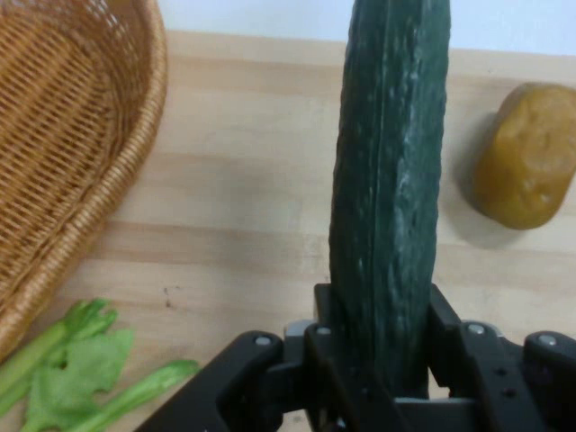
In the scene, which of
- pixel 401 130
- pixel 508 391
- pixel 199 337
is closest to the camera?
pixel 508 391

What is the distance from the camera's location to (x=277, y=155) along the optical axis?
0.342 metres

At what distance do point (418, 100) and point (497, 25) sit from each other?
0.272 meters

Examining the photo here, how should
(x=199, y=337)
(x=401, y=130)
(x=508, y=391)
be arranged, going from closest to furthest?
(x=508, y=391) < (x=401, y=130) < (x=199, y=337)

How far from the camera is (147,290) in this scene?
31.2cm

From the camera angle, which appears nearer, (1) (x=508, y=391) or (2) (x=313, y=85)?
(1) (x=508, y=391)

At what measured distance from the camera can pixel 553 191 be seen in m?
0.294

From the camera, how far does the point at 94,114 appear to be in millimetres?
332

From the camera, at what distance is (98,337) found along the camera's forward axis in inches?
11.55

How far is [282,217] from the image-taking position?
0.329 m

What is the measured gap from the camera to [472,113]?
1.168ft

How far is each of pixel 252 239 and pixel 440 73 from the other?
191mm

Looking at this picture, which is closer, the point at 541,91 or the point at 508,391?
the point at 508,391

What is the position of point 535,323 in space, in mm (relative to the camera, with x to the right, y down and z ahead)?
(142, 62, 315)

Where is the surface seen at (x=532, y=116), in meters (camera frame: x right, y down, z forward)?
(0.133, -0.054, 0.301)

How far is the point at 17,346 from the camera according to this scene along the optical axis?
0.965 feet

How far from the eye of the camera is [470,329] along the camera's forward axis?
0.437 feet

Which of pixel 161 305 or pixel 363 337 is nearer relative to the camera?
pixel 363 337

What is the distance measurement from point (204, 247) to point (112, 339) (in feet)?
0.233

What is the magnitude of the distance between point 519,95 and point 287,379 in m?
0.251

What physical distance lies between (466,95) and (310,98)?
10.2 centimetres

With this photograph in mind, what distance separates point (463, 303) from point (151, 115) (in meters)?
0.202

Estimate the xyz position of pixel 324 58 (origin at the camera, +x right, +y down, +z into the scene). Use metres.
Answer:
(0.024, -0.105, 0.365)
